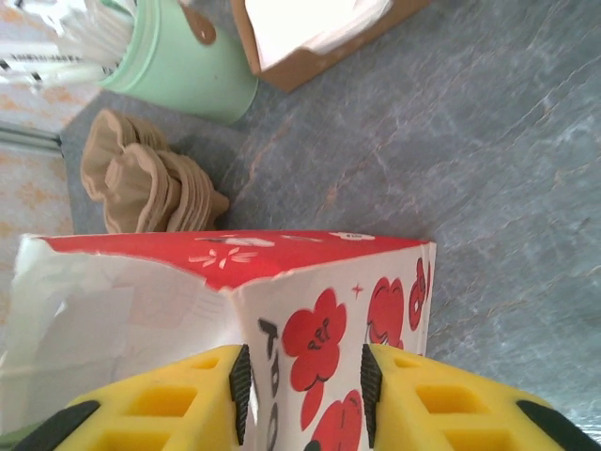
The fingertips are 24.9 centimeters off the work surface.
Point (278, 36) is 4.9 centimeters above the work surface.
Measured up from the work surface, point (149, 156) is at 11.1 centimeters.
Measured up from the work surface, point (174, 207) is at 9.0 centimeters.
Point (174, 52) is 11.4 centimeters above the work surface.
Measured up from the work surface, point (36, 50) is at 21.7 centimeters.
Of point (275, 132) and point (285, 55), point (285, 55) is higher.
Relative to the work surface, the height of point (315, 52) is 3.8 centimeters.
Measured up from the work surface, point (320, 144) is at 0.0 centimeters.
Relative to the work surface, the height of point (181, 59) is 10.6 centimeters.
